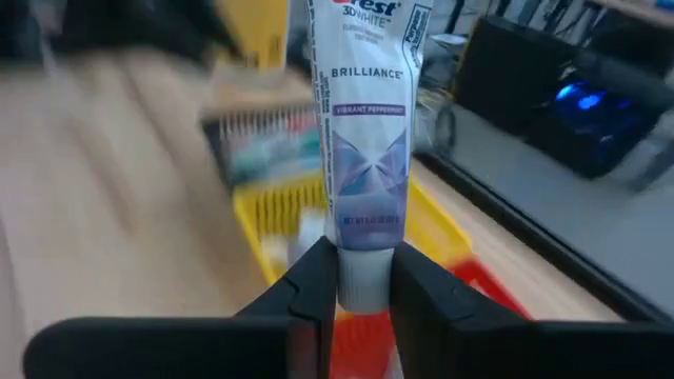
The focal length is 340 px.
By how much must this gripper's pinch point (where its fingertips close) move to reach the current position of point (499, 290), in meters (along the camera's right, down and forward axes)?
(0.103, 0.049, 0.124)

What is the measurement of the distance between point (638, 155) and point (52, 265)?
9.231 ft

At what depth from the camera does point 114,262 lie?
255 mm

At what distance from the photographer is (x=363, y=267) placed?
0.088 meters

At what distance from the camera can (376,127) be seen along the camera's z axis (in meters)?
0.081

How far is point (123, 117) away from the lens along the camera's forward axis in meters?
0.382

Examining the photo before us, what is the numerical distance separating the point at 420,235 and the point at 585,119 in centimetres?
230.6

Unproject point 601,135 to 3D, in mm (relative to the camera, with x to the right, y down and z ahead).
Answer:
(1583, -333, 2005)

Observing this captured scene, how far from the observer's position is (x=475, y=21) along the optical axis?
208.2 cm

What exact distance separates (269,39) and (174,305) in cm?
35.7

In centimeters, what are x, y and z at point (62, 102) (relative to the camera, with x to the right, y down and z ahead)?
(-30.7, -10.0, 38.1)

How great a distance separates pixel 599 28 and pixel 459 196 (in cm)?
254.2

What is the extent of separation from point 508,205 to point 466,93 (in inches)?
86.09

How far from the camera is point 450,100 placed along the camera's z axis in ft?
7.842

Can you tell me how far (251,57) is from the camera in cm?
46.2

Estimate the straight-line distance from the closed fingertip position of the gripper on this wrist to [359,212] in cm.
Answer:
2.8

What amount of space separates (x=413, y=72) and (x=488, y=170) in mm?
2062

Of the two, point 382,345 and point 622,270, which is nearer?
point 382,345

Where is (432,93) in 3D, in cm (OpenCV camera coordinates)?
(69.7, -70.3, 244.1)

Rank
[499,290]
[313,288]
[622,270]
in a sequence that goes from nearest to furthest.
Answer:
[313,288]
[499,290]
[622,270]

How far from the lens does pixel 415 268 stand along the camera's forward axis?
8.1 centimetres

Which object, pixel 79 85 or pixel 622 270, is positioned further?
pixel 622 270

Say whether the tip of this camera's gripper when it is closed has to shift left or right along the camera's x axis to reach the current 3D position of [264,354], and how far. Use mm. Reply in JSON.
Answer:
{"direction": "left", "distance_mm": 18}

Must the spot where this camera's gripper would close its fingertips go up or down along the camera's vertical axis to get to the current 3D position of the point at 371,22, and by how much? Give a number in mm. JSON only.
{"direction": "up", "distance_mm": 58}

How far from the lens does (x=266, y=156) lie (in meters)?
0.319

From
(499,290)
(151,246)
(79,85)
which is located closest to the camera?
(499,290)
